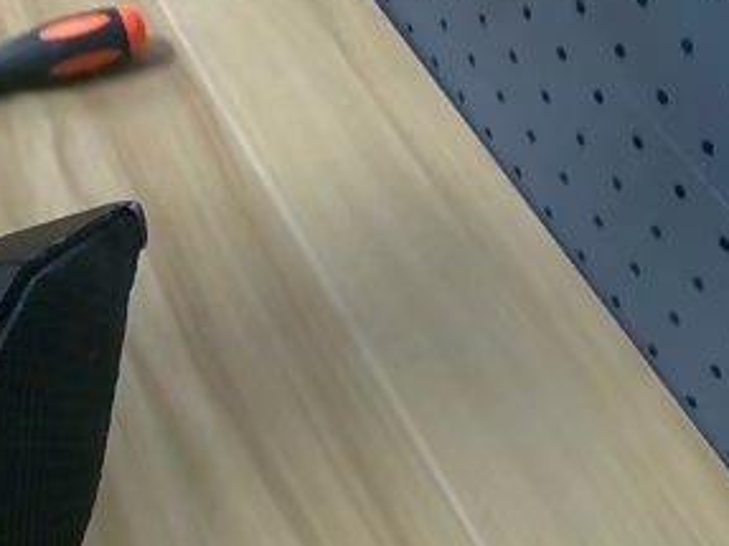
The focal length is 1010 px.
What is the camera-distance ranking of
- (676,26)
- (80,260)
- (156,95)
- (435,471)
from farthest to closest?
(156,95)
(435,471)
(676,26)
(80,260)

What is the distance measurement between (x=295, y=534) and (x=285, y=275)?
0.344 ft

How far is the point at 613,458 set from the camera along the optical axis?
0.397 m

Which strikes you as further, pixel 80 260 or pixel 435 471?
pixel 435 471

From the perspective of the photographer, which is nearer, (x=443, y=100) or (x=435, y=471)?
(x=435, y=471)

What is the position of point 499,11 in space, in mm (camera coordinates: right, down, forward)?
(56, -109, 406)

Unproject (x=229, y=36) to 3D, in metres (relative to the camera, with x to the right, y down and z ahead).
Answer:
(-0.067, -0.118, 0.492)

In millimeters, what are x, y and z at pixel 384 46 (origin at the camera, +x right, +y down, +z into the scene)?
(10, -115, 500)

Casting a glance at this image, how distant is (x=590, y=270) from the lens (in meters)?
0.417

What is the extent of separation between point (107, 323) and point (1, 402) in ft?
0.079

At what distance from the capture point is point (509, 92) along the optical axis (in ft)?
1.394

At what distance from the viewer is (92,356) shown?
3.65 inches

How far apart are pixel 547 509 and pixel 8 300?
331mm

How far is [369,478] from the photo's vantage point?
382mm

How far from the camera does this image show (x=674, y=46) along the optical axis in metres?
0.317

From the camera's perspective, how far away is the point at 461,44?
1.472 ft

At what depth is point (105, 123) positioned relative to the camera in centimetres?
45.4

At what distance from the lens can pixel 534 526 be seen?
0.380 metres

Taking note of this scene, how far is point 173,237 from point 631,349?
196 millimetres

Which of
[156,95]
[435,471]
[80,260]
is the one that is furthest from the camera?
[156,95]

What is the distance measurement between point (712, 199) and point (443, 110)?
174mm

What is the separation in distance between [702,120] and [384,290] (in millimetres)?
155

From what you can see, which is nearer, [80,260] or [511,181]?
[80,260]
